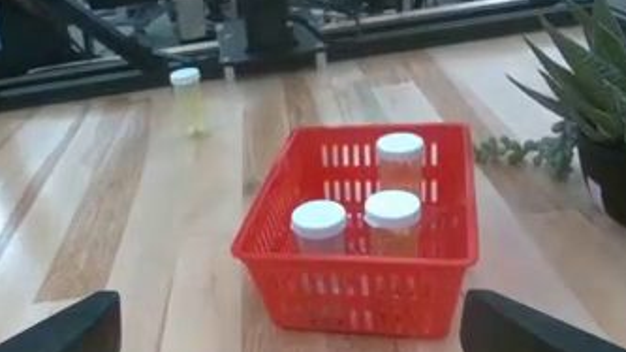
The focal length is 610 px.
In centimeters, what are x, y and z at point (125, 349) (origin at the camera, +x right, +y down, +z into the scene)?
(-10.2, 9.4, 31.7)

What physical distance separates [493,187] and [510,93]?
18.4cm

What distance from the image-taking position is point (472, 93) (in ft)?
1.970

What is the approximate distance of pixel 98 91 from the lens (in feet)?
2.397

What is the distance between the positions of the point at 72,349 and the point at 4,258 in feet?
1.276

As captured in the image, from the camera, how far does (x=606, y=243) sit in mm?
371

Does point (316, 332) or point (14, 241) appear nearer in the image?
point (316, 332)

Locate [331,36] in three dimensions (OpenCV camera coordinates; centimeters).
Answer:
(2.0, -17.1, 77.5)

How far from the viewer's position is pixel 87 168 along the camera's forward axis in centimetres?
54.4

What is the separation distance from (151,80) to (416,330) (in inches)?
21.05

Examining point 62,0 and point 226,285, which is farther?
point 62,0

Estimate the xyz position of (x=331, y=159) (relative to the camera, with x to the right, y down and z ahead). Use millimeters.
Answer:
(11, -11, 407)

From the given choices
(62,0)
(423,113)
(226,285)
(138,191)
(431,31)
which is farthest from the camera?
(431,31)

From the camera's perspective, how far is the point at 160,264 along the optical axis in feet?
1.263

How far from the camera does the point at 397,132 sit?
1.286 feet

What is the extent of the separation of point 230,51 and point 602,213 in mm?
466

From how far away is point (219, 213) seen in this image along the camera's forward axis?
44.2 cm

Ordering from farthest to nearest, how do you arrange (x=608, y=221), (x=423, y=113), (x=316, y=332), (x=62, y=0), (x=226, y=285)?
1. (x=62, y=0)
2. (x=423, y=113)
3. (x=608, y=221)
4. (x=226, y=285)
5. (x=316, y=332)

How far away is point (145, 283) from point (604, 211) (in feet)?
0.946

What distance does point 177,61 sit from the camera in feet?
2.416

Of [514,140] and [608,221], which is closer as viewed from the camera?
[608,221]

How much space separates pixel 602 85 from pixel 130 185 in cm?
34.8

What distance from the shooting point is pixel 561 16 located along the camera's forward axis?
75.5 cm
